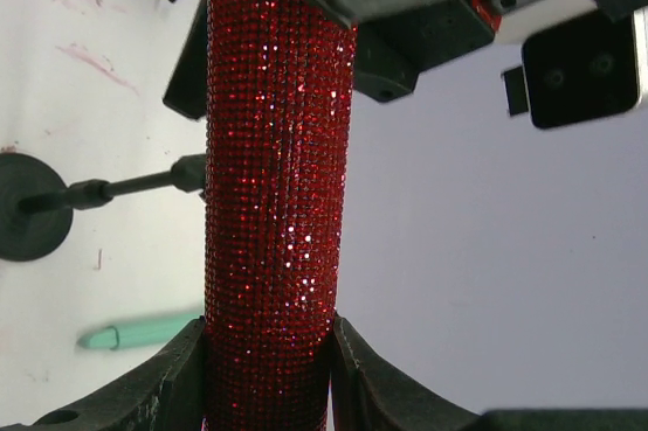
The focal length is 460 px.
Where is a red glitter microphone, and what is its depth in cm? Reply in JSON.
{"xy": [278, 57], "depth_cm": 10.5}
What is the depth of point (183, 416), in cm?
10.0
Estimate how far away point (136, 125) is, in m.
0.59
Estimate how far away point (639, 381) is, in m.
0.53
